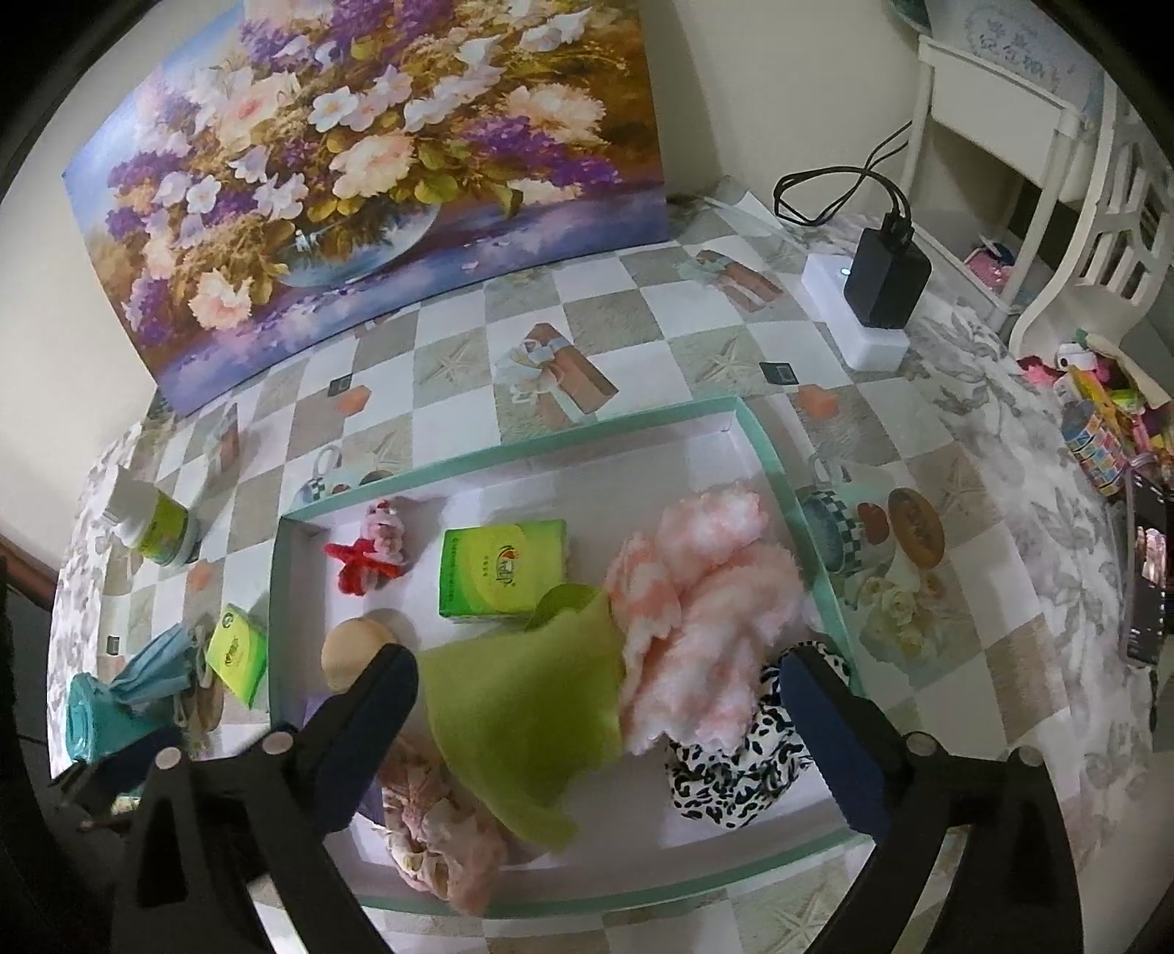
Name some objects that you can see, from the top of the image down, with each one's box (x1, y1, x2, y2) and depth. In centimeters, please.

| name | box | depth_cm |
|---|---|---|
| black power adapter | [844, 212, 931, 329] | 21.8 |
| white power strip | [802, 254, 909, 373] | 29.0 |
| shallow white box | [270, 398, 852, 917] | 25.3 |
| pink fluffy scrunchie | [605, 486, 803, 754] | 16.9 |
| green tissue pack | [439, 520, 566, 621] | 21.2 |
| green cloth | [418, 584, 624, 850] | 14.5 |
| green tissue pack | [205, 604, 268, 707] | 21.1 |
| beige round sponge | [321, 617, 397, 693] | 21.3 |
| black and white scrunchie | [666, 641, 849, 829] | 16.0 |

